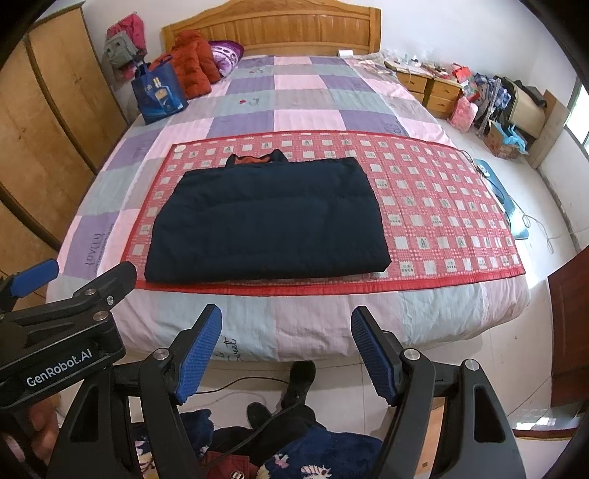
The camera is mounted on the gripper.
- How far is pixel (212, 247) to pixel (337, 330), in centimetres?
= 36.1
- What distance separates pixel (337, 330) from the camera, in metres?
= 0.466
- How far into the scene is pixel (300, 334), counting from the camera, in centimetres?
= 46.8
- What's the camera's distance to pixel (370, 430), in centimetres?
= 68.2
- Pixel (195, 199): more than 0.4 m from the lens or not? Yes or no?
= Yes
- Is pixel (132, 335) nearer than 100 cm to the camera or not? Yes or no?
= Yes
